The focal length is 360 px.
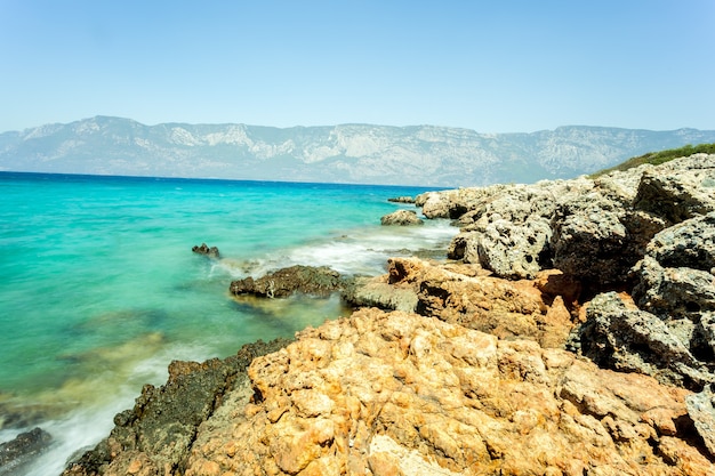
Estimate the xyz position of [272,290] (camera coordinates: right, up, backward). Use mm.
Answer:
(-3090, -1908, -13102)

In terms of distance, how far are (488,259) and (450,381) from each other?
641cm

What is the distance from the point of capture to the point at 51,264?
17.5 m

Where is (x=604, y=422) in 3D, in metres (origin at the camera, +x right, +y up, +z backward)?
(2.69, -2.01, -3.92)

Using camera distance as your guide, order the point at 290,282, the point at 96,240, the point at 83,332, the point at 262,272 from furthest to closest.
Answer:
the point at 96,240 > the point at 262,272 > the point at 290,282 > the point at 83,332

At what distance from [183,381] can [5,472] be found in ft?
8.66

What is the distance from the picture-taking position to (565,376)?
4551 mm

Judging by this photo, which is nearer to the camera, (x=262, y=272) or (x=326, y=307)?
(x=326, y=307)

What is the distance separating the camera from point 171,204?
49.3 meters

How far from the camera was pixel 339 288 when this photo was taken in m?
13.7

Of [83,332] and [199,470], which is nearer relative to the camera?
[199,470]

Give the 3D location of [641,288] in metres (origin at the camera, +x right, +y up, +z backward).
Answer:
(4.43, -0.78, -5.63)

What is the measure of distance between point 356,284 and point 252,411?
8935 millimetres

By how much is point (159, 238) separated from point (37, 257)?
7.07 meters

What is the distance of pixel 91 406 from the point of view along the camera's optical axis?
7.06m

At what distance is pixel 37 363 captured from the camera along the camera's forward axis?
339 inches

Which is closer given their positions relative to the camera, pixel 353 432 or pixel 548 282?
pixel 353 432

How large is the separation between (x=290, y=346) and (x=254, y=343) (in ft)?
13.9

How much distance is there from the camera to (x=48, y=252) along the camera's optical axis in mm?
19672

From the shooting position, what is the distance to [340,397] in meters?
4.27

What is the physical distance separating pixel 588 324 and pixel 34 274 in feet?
67.1

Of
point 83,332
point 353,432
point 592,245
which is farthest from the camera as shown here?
point 83,332

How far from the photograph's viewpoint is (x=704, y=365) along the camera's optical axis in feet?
14.7
